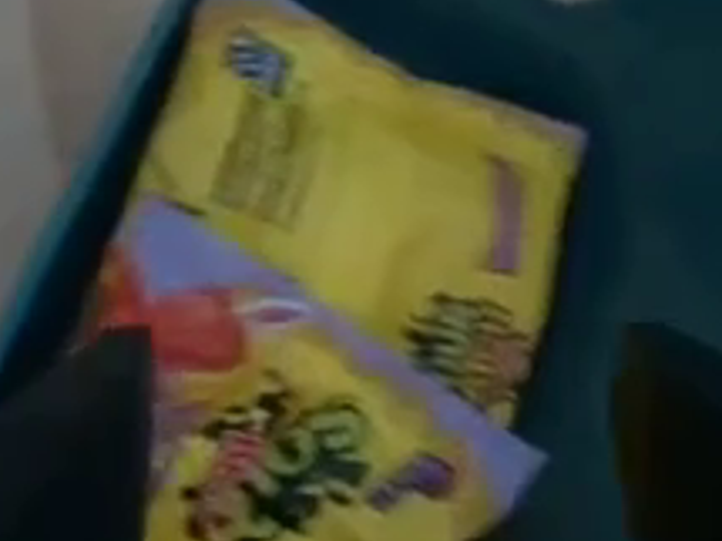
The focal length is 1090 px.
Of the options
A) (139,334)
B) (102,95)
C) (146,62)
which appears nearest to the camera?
(139,334)

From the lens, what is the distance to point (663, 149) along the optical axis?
0.21m

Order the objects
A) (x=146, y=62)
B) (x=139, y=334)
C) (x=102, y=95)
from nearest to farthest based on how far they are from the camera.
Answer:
1. (x=139, y=334)
2. (x=146, y=62)
3. (x=102, y=95)

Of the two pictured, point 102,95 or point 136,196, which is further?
point 102,95

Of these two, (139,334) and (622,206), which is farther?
(622,206)

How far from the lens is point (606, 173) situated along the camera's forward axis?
0.22 meters

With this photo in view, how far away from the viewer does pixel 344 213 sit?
191 mm

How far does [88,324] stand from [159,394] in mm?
15

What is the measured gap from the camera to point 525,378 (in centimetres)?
21.0

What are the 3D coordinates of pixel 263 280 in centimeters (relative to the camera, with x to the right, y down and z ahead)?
(-1.7, 0.2, 18.1)

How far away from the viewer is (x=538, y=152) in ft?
0.70

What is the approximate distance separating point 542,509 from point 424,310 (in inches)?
1.51

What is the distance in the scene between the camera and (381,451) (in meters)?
0.18

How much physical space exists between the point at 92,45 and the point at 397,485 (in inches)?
3.76

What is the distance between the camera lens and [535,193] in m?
0.21

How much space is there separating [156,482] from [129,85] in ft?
0.19

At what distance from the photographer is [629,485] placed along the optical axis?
101 mm

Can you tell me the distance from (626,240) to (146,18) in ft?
0.33

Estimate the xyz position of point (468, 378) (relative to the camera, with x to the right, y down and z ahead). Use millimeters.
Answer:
(18, 19, 200)

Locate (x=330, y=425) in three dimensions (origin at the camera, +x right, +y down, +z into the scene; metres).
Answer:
(-0.005, 0.024, 0.175)

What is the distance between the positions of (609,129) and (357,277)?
0.203 ft

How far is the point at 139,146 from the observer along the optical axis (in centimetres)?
17.2
